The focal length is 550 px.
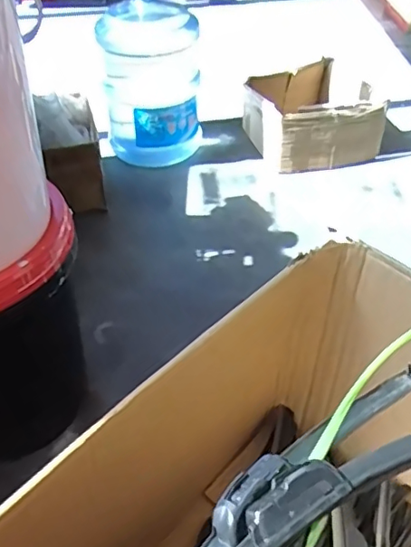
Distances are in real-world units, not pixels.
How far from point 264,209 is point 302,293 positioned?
65.5 centimetres

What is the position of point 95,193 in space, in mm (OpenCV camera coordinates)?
(-252, -185, 1251)

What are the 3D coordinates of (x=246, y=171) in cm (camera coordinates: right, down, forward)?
(10.7, -26.6, 142.8)

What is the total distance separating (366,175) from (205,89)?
0.483m

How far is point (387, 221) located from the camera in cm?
131.6

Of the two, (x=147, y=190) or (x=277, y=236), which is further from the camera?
(x=147, y=190)

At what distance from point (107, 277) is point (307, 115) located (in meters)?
0.639

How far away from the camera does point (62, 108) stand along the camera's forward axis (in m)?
1.322

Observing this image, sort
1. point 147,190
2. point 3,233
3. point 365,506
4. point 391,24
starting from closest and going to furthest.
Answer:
1. point 365,506
2. point 3,233
3. point 147,190
4. point 391,24

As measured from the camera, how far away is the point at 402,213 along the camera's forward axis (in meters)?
1.314

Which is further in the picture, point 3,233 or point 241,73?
point 241,73

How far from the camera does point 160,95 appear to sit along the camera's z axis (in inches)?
58.09

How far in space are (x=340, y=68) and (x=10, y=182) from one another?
97.3 cm

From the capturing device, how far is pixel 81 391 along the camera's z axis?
90.7 cm

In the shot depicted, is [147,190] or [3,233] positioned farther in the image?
[147,190]

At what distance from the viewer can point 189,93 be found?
58.82 inches

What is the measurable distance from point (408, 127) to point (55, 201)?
1205mm

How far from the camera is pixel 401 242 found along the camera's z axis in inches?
50.39

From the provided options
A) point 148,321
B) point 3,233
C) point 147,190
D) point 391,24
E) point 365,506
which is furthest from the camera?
point 391,24

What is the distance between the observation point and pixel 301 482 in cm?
32.6

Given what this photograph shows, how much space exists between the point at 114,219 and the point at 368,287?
0.732 metres

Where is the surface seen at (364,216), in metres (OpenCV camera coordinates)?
(0.383, -0.139, 1.339)

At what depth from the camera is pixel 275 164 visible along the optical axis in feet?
4.690
